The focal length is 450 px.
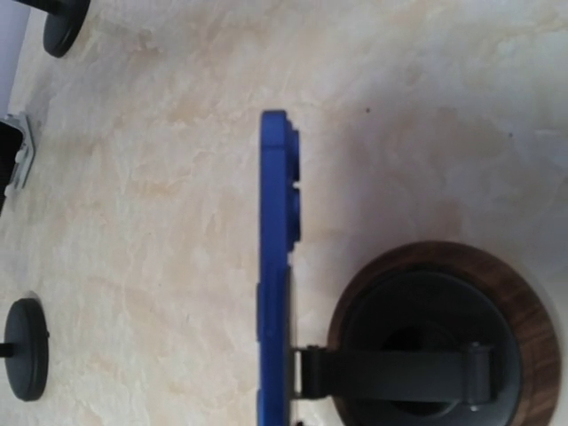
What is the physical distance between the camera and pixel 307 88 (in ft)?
0.734

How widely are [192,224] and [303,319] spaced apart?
10.2cm

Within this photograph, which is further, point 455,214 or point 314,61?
point 314,61

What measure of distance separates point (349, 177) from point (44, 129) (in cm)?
43.9

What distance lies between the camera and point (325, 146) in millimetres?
211

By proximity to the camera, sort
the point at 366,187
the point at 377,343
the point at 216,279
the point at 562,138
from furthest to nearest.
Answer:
1. the point at 216,279
2. the point at 366,187
3. the point at 377,343
4. the point at 562,138

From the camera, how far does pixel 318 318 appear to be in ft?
0.662

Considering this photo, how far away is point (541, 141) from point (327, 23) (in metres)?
0.124

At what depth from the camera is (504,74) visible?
0.514 feet

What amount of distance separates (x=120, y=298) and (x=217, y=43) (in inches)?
7.69

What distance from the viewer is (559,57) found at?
0.468 feet

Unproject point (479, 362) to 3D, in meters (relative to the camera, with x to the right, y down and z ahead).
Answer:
(0.058, 0.043, 0.122)

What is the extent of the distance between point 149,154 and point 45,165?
23.4 centimetres

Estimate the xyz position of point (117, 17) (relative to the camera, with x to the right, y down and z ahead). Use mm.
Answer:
(-155, -187, 398)

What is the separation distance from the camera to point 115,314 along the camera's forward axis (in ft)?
1.071

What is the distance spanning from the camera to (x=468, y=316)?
0.457 feet

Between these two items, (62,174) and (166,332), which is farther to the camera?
(62,174)

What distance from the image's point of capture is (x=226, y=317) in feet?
0.798

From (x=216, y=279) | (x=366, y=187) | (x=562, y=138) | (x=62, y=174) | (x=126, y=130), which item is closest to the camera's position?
(x=562, y=138)

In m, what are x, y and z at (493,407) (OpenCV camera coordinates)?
(0.069, 0.063, 0.132)

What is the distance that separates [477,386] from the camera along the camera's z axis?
0.121m

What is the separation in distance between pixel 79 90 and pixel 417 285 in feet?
1.346
